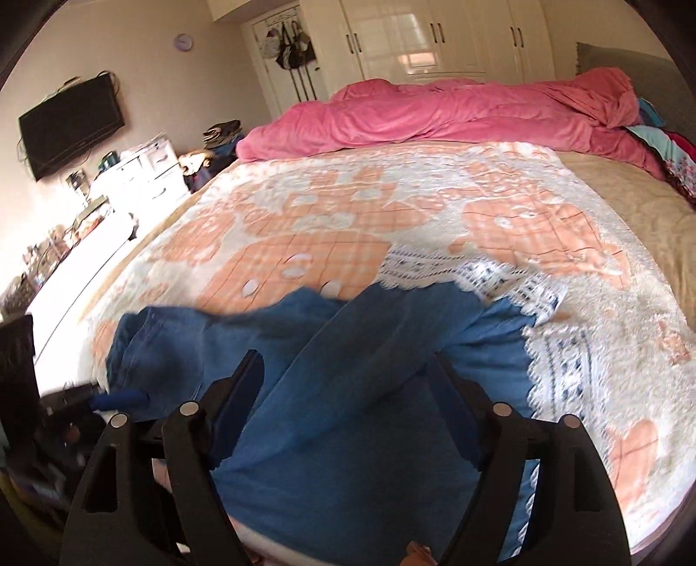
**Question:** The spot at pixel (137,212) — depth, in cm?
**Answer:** 114.3 cm

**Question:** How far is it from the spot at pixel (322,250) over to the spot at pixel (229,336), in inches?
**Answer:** 6.6 in

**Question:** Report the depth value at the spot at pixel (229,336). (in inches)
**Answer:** 9.7 in

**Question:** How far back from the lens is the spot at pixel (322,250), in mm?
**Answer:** 352 mm

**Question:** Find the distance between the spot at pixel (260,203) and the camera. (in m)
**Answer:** 0.538 m

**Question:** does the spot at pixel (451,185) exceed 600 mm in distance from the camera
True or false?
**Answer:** False

